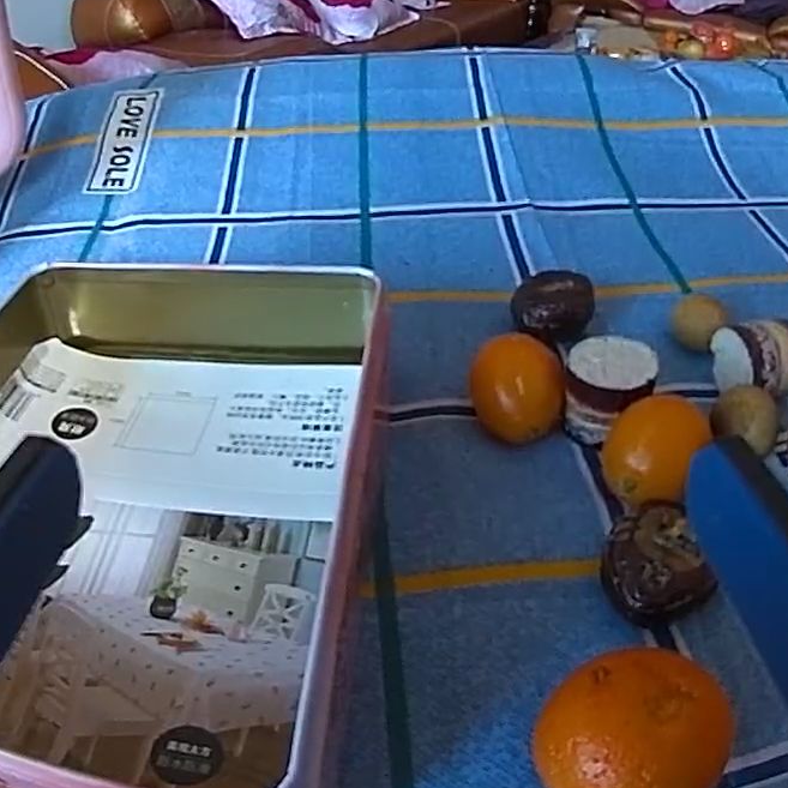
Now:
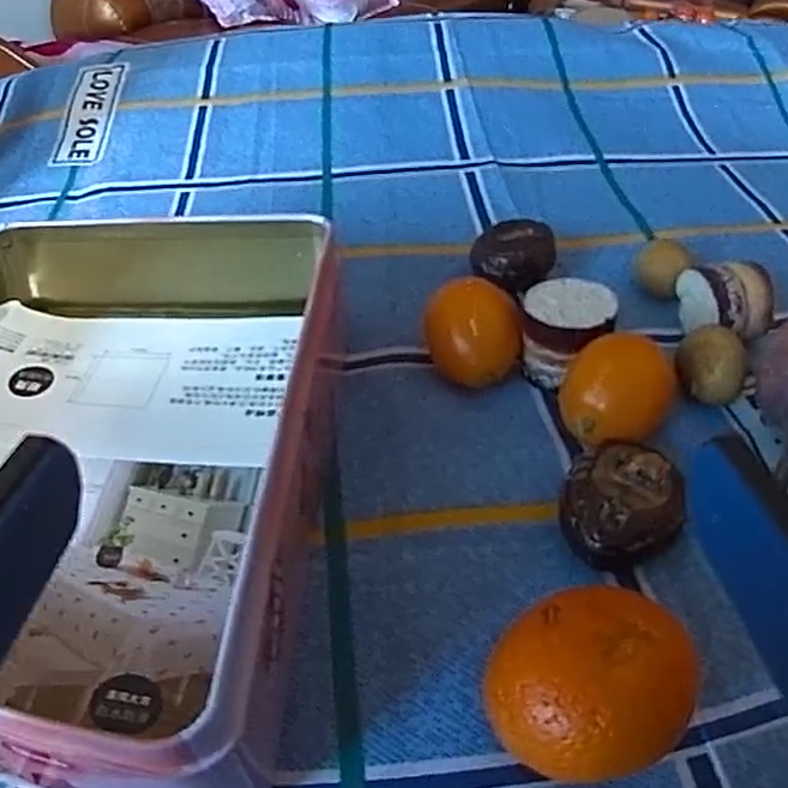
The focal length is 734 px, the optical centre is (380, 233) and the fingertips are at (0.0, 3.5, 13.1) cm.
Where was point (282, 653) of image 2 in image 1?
[341, 708]
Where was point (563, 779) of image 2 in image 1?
out of view
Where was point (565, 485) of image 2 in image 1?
[607, 543]
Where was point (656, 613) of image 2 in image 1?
[695, 672]
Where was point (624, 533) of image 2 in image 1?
[664, 592]
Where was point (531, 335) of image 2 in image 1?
[574, 393]
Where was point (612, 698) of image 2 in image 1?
[657, 755]
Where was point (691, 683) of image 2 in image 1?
[726, 736]
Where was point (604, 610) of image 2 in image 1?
[650, 672]
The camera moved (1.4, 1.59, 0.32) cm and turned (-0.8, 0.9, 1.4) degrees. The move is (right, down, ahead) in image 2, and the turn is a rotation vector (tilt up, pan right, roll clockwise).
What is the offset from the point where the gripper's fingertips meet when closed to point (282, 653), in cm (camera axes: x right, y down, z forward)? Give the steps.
Same point in image 1: (341, 708)
Lens distortion: too large to triangulate
Depth: about 14.9 cm
Right of the camera: about -2.3 cm
Down from the camera: about 9.7 cm
Offset = (right, down, depth) - fingertips = (-2.3, 9.7, 14.9) - (0.0, 3.5, 13.1) = (-2.3, 6.2, 1.8) cm
Between the fingers? no
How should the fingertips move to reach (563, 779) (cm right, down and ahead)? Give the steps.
Same point in image 1: out of view, so can't triangulate
Depth: about 11.6 cm
Right of the camera: about 3.7 cm
Down from the camera: about 11.1 cm
Offset = (right, down, depth) - fingertips = (3.7, 11.1, 11.6) - (0.0, 3.5, 13.1) = (3.7, 7.6, -1.5) cm
Between the fingers? no
